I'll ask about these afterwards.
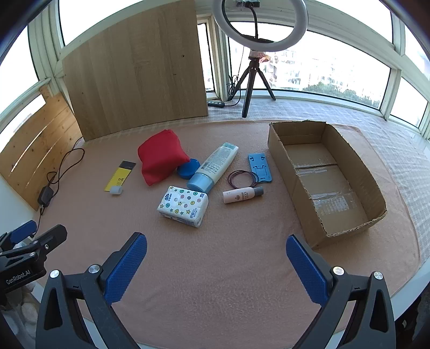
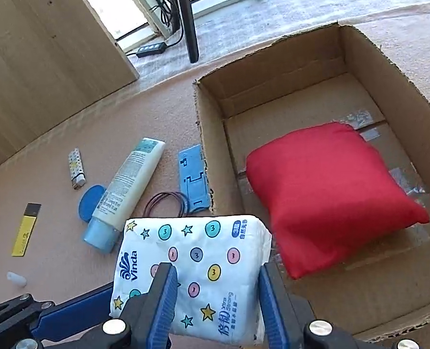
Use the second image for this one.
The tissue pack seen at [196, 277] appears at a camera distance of twelve centimetres.
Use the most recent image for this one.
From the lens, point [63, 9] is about thirty-eight centimetres away.
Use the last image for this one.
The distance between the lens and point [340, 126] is twenty-three centimetres.
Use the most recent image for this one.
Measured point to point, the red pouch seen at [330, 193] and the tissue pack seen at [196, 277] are eleven centimetres apart.
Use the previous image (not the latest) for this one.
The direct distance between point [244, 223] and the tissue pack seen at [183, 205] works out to ten centimetres.
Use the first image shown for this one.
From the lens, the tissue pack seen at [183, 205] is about twenty-six centimetres away.
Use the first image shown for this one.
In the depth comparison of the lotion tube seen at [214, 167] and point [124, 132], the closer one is the lotion tube seen at [214, 167].
